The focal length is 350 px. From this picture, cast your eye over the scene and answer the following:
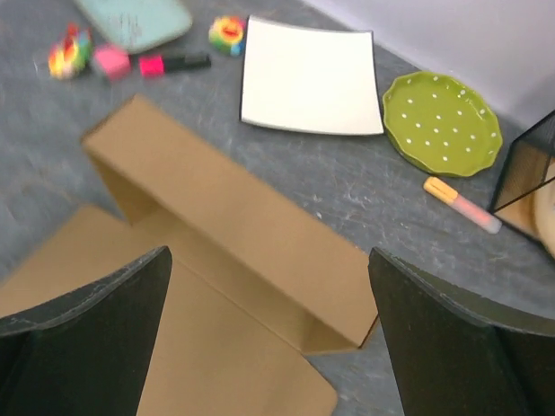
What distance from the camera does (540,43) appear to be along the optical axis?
0.515m

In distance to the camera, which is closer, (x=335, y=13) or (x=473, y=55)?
(x=473, y=55)

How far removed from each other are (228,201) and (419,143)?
14.99 inches

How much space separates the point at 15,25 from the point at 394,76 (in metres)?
0.602

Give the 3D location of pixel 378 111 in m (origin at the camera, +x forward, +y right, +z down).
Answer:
(0.529, 0.152, -0.145)

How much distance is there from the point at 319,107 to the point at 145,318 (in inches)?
17.96

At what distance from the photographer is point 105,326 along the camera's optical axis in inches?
3.63

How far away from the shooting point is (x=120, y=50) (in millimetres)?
504

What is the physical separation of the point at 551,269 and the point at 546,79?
0.963ft

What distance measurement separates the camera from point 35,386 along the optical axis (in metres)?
0.065

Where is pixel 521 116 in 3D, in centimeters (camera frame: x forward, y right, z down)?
(60.4, 42.1, -15.8)

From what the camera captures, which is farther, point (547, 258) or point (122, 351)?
point (547, 258)

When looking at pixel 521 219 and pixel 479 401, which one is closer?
pixel 479 401

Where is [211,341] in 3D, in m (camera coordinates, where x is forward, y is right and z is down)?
(0.386, -0.073, 0.147)

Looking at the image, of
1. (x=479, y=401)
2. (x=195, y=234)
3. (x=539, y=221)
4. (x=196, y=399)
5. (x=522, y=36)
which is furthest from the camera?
(x=522, y=36)

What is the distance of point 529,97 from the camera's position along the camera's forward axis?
581mm

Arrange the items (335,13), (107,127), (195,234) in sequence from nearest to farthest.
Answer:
1. (107,127)
2. (195,234)
3. (335,13)

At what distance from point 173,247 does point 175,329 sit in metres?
0.094

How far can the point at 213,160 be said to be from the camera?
273 millimetres

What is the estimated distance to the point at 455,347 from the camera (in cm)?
8.0

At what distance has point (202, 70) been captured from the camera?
0.538 m

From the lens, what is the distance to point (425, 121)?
551 millimetres

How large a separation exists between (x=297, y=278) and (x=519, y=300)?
38.0 centimetres
